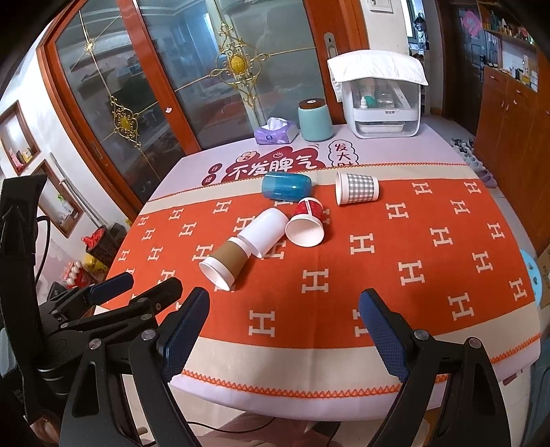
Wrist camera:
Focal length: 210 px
Question: Which way, leftward or rightward in the camera's view, must the teal jar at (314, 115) be slid to knock into the brown-sleeved paper cup at (222, 267)?
Options: rightward | leftward
Answer: leftward

Question: In a mirrored copy of this image, which would be further right, the teal jar or the brown-sleeved paper cup at (222, 267)?
Options: the brown-sleeved paper cup | the teal jar
Answer: the brown-sleeved paper cup

Question: If the camera's view of one object were obstructed by the other after lining them up, which would be doing the obstructing, the teal jar or the white cup at (264, 231)?
Options: the teal jar | the white cup
Answer: the white cup

